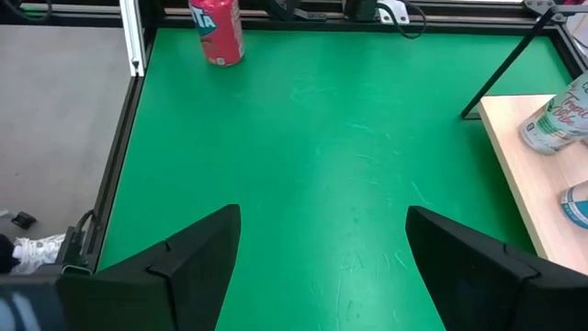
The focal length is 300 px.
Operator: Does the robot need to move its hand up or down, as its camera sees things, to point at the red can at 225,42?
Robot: Up.
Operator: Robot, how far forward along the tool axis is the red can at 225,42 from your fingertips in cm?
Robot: 36.9 cm.
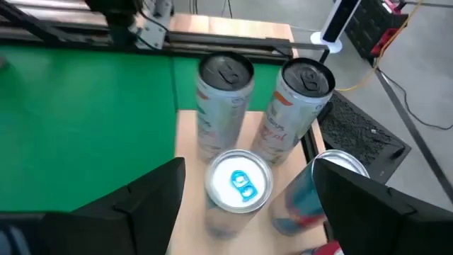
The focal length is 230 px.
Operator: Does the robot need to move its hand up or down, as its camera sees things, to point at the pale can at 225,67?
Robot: Up.
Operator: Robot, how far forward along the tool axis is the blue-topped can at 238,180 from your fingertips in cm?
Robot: 6.0 cm.
